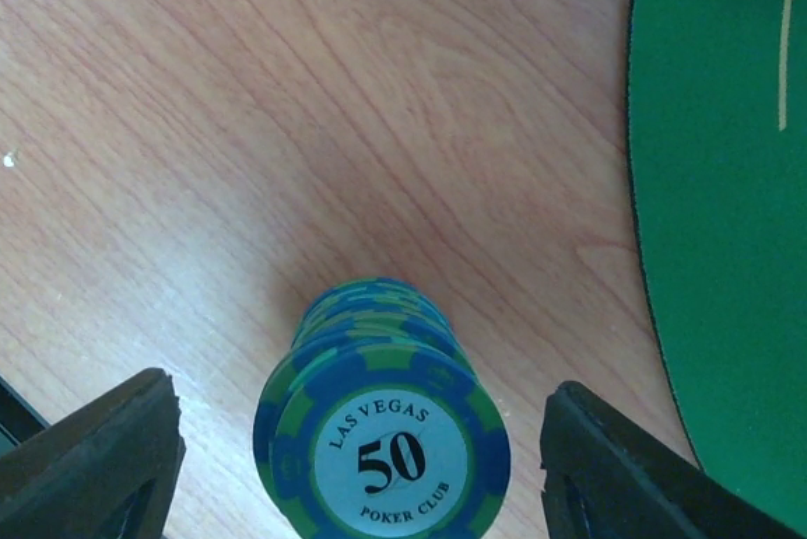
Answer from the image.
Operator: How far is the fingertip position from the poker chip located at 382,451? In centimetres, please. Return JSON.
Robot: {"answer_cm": 1.0}
